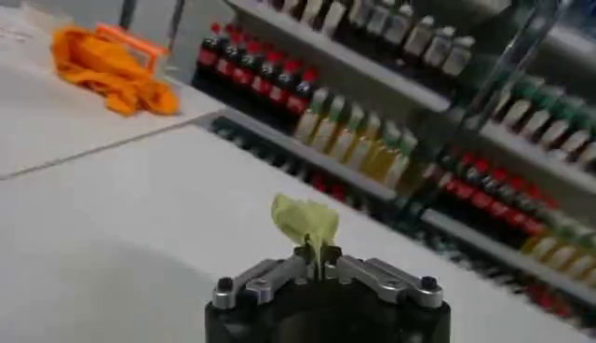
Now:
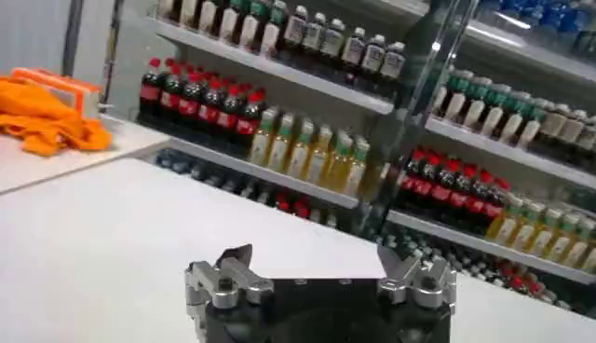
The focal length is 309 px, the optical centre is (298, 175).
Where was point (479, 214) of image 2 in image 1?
[517, 228]
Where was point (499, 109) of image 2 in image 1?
[563, 123]
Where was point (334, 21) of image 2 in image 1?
[403, 7]
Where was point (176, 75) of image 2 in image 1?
[234, 42]
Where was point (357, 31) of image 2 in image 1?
[425, 19]
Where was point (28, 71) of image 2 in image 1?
[110, 28]
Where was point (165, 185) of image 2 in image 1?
[226, 157]
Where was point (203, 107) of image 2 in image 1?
[257, 79]
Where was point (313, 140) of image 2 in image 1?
[361, 126]
